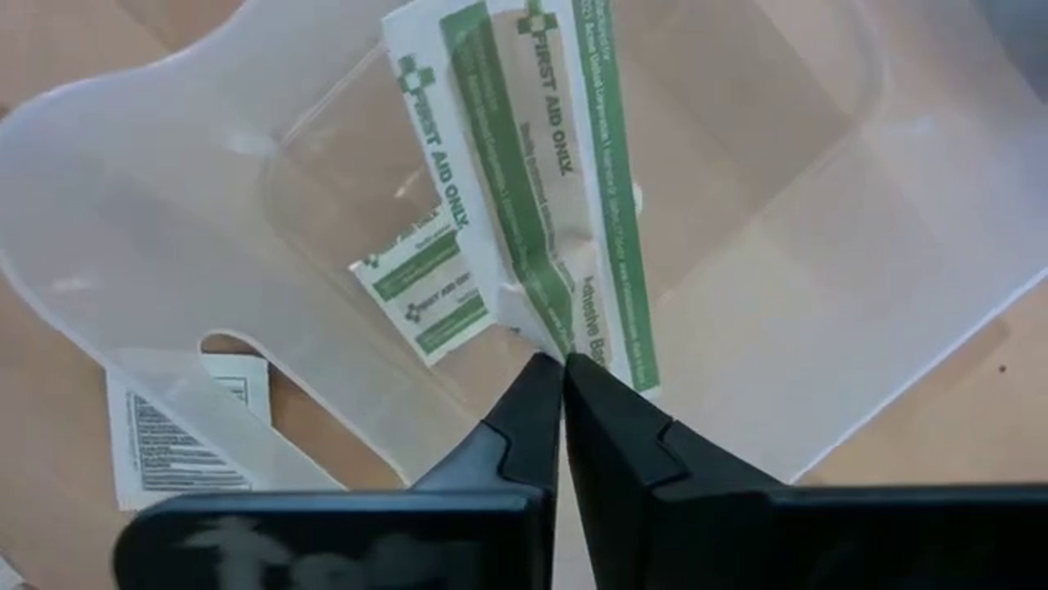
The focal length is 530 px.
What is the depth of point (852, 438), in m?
0.20
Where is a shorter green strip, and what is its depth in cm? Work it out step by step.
Position in the image: (418, 295)
Endpoints: (397, 237), (467, 340)
Apparent span = sqrt((467 - 397)^2 + (340 - 237)^2) = 125 px
Physical span ≈ 3.9 cm
Depth = focal length * physical span / apparent span = 530 * 3.9 / 125 = 16.5 cm
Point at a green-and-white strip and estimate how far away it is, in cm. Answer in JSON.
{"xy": [565, 335], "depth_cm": 10.9}
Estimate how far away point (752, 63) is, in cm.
16.3
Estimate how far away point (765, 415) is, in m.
0.19
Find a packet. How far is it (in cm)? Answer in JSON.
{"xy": [159, 454], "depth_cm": 17.4}
